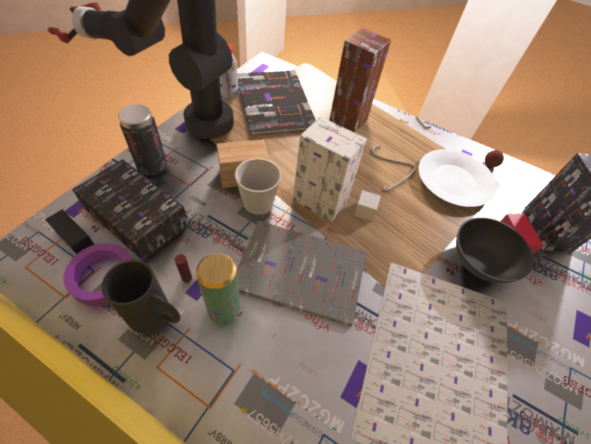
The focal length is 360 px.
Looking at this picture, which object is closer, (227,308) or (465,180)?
(227,308)

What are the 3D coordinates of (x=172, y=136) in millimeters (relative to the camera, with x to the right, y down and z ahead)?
(-278, -193, 808)

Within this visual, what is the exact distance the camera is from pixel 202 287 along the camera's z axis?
471 mm

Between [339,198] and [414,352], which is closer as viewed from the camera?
[414,352]

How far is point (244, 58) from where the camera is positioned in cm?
237.9

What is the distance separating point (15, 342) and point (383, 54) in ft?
2.501

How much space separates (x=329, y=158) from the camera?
1.933 ft

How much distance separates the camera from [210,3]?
2.003 feet

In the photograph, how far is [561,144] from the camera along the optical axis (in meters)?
2.331

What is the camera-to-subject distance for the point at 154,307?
1.666ft

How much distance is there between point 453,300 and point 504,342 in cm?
9.7

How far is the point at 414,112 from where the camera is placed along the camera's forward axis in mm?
2403

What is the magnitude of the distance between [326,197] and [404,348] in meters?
0.286

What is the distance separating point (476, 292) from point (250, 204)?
43.8 centimetres

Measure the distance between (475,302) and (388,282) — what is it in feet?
0.501

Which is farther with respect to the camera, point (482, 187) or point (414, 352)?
point (482, 187)

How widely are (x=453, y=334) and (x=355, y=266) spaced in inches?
7.61

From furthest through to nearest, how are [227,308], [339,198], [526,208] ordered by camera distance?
[526,208], [339,198], [227,308]

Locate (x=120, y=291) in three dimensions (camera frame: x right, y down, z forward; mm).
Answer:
(-259, 103, 530)

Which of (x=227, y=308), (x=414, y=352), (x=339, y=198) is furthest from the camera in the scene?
(x=339, y=198)

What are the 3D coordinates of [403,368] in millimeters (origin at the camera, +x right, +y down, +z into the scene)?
(166, 225, 549)

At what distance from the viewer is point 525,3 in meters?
1.604

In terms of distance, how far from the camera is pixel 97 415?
0.540 ft
